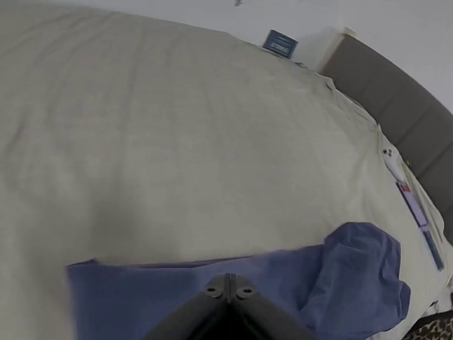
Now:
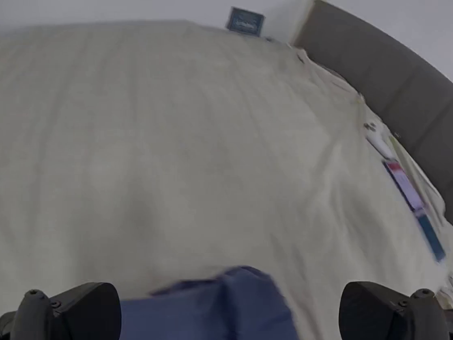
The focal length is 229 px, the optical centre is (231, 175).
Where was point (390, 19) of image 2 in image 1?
[406, 60]
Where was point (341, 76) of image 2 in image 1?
[361, 106]
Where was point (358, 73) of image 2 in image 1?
[377, 105]
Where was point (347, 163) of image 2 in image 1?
[371, 179]
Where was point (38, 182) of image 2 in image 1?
[121, 139]
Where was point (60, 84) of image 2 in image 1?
[129, 59]
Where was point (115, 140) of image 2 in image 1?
[195, 120]
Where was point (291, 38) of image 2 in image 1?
[318, 67]
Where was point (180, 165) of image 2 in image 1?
[252, 152]
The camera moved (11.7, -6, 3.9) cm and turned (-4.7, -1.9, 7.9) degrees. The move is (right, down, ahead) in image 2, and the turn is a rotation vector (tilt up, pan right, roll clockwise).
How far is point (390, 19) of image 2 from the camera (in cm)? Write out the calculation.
Match in image 1: (406, 60)
Lens distortion: too large to triangulate
Depth ≈ 110.8 cm
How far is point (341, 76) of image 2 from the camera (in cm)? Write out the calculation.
Match in image 1: (361, 106)
Lens distortion: too large to triangulate
Depth ≈ 80.9 cm
